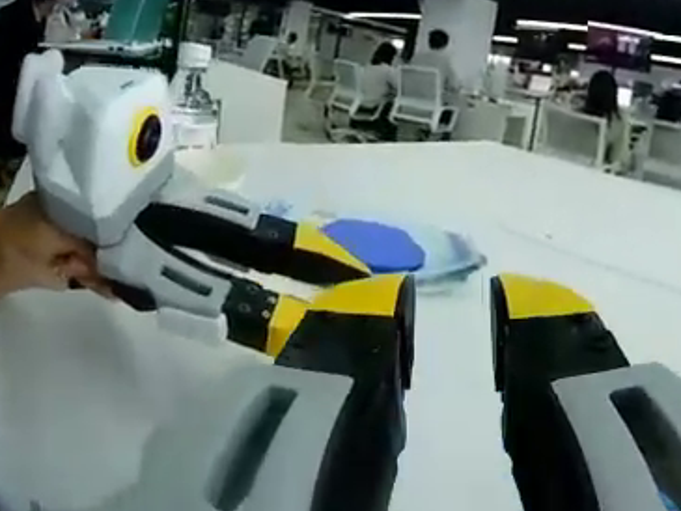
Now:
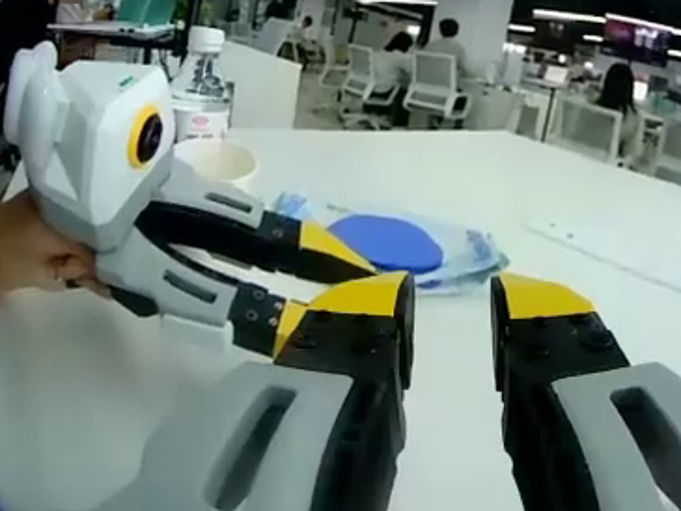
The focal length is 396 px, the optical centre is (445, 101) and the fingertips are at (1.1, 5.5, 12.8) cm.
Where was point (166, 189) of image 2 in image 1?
[165, 191]
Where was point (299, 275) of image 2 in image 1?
[294, 276]
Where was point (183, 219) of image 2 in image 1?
[182, 220]
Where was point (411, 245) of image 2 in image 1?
[395, 247]
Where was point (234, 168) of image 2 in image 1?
[227, 174]
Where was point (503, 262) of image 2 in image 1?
[482, 262]
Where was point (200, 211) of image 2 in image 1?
[198, 213]
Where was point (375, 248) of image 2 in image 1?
[364, 251]
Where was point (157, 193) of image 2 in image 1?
[156, 195]
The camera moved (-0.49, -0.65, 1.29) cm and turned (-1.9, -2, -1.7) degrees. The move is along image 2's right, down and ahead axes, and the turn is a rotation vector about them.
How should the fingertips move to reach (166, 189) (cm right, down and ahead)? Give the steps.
Same point in image 1: (165, 191)
Lens distortion: noticeable, but triangulation still works here
Corrected for the turn = (165, 191) rotated by (1.9, 2, 1.7) degrees = (185, 167)
Disparity in y = 167 − 189 = -22 px
Pixels from centre = 167 − 101 = 66 px
Depth = (focal length × move down − pixels from centre × move ahead) / disparity = (396 × (-0.65) − 66 × 1.29) / (-22) = (-257.4 − 85.14) / (-22) = -342.54 / (-22) = 15.6 cm
Right of the camera ≈ -13.8 cm
Down from the camera ≈ 4.3 cm
From the fingertips = (right, down, depth) − fingertips = (-13.8, 4.3, 15.6) − (1.1, 5.5, 12.8) = (-14.9, -1.2, 2.8) cm
Between the fingers? no
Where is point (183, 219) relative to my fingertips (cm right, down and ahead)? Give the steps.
Same point in image 1: (182, 220)
Lens distortion: noticeable, but triangulation still works here
Corrected for the turn = (182, 220) rotated by (1.9, 2, 1.7) degrees = (201, 196)
Disparity in y = 196 − 219 = -23 px
Pixels from centre = 196 − 101 = 95 px
Depth = (focal length × move down − pixels from centre × move ahead) / disparity = (396 × (-0.65) − 95 × 1.29) / (-23) = (-257.4 − 122.55) / (-23) = -379.95 / (-23) = 16.5 cm
Right of the camera ≈ -13.5 cm
Down from the camera ≈ 6.1 cm
From the fingertips = (right, down, depth) − fingertips = (-13.5, 6.1, 16.5) − (1.1, 5.5, 12.8) = (-14.6, 0.6, 3.7) cm
Between the fingers? no
